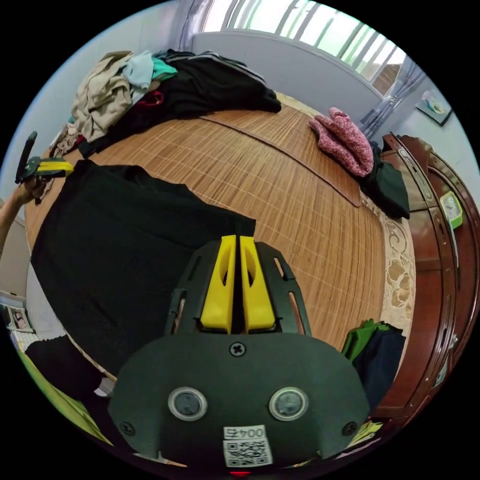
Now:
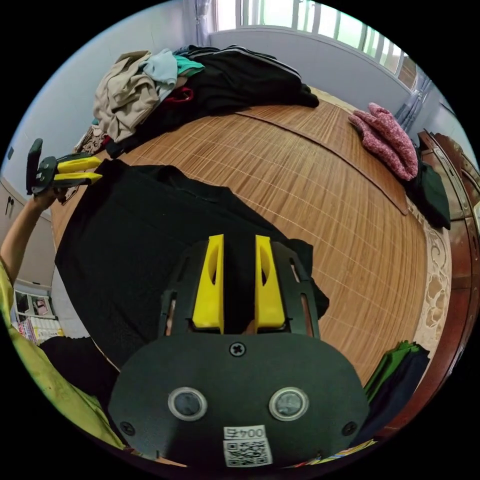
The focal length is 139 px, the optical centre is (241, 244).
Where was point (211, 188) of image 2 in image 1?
[171, 186]
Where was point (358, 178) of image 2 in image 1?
[307, 175]
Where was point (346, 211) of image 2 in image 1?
[292, 203]
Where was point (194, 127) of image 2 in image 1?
[161, 130]
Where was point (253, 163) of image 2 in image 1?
[209, 163]
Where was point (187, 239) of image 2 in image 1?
[148, 228]
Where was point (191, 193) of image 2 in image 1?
[153, 190]
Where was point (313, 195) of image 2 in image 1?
[260, 190]
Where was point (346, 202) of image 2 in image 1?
[292, 196]
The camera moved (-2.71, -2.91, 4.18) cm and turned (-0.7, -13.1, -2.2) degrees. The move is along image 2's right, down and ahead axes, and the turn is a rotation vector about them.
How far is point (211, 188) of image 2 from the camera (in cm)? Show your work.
In image 1: (171, 186)
Lens distortion: too large to triangulate
Depth ≈ 25.0 cm
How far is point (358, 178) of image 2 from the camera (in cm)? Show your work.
In image 1: (307, 175)
Lens distortion: too large to triangulate
Depth ≈ 28.4 cm
